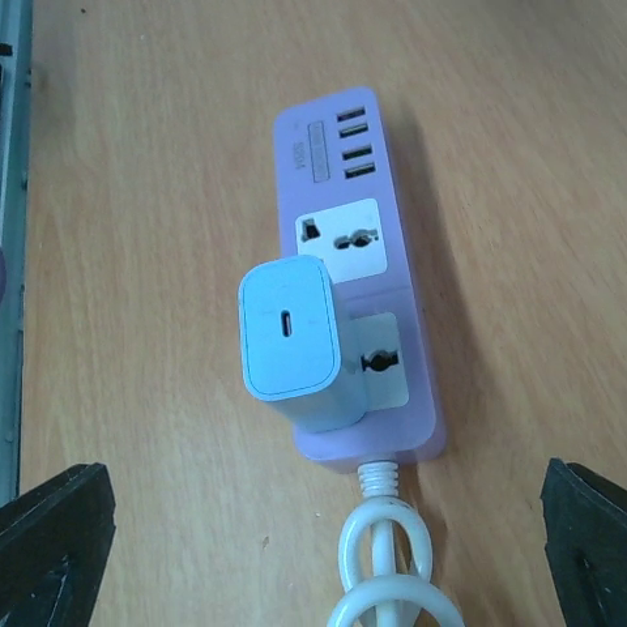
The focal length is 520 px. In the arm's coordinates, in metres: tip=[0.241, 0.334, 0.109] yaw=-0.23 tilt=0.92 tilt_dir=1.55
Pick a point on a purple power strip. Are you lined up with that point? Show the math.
Purple power strip: at (331, 150)
Spot straight below the gripper: (393, 518)
Error right in the image ≈ -0.015 m
Error up in the image ≈ 0.144 m
Image right, in the arm's axes = (cos(yaw), sin(yaw)) = (cos(-0.23), sin(-0.23)) = (0.974, -0.228)
Image up, in the arm's axes = (-sin(yaw), cos(yaw)) = (0.228, 0.974)
Move = error right · image right + error up · image up = -0.015 · (0.974, -0.228) + 0.144 · (0.228, 0.974) = (0.018, 0.144) m
Goal = tip + move = (0.241, 0.334) + (0.018, 0.144) = (0.259, 0.478) m
Distance to move = √(0.018² + 0.144²) = 0.145 m
Lined up (within 0.02 m)? 0.145 ≥ 0.02, so no
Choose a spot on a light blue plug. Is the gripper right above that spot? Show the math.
Light blue plug: at (302, 366)
Spot straight below the gripper: (393, 518)
Error right in the image ≈ -0.013 m
Error up in the image ≈ 0.034 m
Image right, in the arm's axes = (cos(yaw), sin(yaw)) = (cos(-0.23), sin(-0.23)) = (0.974, -0.228)
Image up, in the arm's axes = (-sin(yaw), cos(yaw)) = (0.228, 0.974)
Move = error right · image right + error up · image up = -0.013 · (0.974, -0.228) + 0.034 · (0.228, 0.974) = (-0.005, 0.036) m
Goal = tip + move = (0.241, 0.334) + (-0.005, 0.036) = (0.236, 0.370) m
Distance to move = √((-0.005)² + 0.036²) = 0.036 m
Lined up (within 0.02 m)? 0.036 ≥ 0.02, so no
